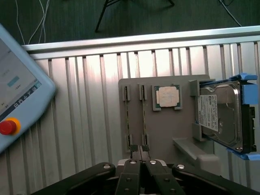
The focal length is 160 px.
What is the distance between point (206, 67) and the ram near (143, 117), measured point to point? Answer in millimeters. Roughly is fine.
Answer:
188 mm.
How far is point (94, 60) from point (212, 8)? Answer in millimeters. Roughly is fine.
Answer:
1247 mm.
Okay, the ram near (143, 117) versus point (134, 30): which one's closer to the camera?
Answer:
The ram near (143, 117).
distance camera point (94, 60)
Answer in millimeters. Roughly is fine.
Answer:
371 mm.
